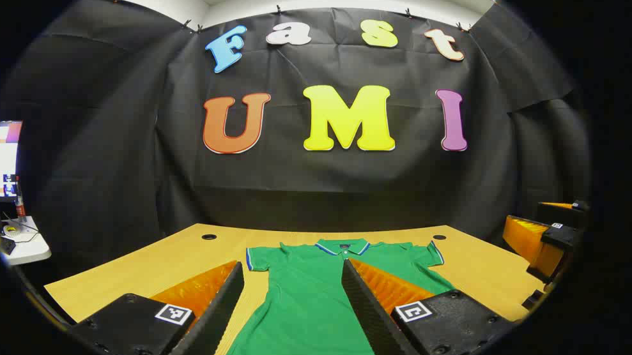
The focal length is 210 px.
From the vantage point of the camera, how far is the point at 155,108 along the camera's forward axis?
676 millimetres

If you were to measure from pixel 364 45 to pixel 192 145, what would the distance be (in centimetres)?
92.1

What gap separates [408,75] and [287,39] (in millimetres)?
580

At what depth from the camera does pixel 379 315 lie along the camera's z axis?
0.069 m

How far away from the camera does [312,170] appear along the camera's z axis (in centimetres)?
73.8

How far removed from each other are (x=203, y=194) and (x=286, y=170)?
36.5 cm

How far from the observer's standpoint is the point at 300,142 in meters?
0.751

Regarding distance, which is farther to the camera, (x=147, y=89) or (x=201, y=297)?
(x=147, y=89)

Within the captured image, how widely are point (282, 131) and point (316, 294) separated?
63.7 centimetres

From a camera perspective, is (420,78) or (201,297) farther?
(420,78)

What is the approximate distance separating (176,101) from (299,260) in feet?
2.981

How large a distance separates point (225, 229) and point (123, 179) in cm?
49.5

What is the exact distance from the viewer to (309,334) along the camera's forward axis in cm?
20.4

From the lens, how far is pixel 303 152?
2.450 feet

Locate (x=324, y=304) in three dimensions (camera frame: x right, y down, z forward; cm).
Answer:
(2.0, 23.9, 27.9)

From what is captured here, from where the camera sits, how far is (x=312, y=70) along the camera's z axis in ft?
2.472

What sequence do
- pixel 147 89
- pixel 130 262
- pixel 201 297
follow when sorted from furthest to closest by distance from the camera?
1. pixel 147 89
2. pixel 130 262
3. pixel 201 297

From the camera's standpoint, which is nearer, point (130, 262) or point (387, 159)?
point (130, 262)

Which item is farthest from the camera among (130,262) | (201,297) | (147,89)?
(147,89)

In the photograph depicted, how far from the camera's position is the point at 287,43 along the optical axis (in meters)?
0.764

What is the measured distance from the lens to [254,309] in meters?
0.260

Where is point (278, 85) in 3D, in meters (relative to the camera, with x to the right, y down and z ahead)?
(-0.146, -0.442, 0.771)

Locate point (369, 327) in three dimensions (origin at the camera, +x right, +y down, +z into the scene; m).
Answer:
(0.030, 0.086, 0.075)
